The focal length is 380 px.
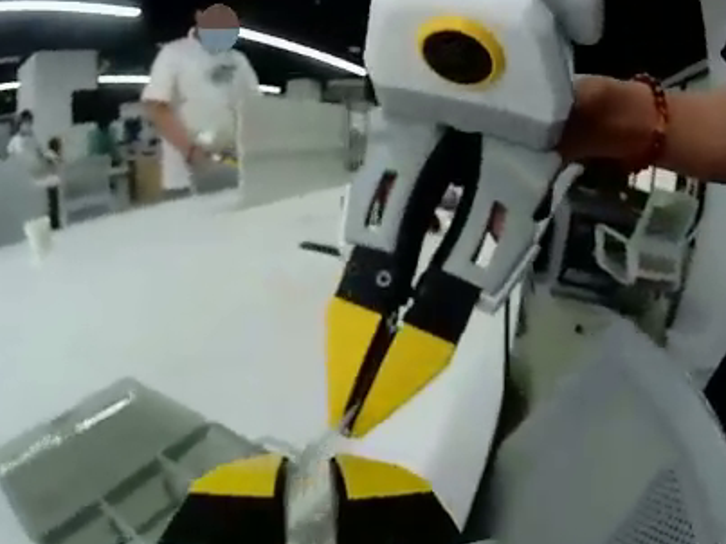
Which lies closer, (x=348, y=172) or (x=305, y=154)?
(x=305, y=154)

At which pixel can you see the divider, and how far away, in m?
(137,503), 0.188 m

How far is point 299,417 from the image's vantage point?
1.088 ft

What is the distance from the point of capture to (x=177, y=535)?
0.185ft

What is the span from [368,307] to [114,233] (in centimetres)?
96.4

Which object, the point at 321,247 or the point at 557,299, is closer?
the point at 321,247

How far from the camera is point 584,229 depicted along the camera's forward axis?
2.556 m

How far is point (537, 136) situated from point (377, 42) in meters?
0.065

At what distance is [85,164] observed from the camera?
7.305 feet

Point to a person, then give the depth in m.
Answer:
(199, 89), 1.371 m

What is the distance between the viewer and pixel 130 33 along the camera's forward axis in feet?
11.974

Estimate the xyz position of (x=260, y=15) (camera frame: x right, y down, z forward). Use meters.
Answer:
(-1.131, -3.216, 3.863)

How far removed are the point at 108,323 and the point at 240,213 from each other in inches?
28.33

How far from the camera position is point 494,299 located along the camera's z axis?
13.2 cm

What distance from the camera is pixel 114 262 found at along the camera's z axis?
656 millimetres

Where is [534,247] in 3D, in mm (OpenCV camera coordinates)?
(63, -9, 132)

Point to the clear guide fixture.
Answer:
(99,467)

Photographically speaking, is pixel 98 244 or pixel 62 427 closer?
pixel 62 427

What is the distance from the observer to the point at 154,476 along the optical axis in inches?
7.97

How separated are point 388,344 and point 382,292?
0.065 feet
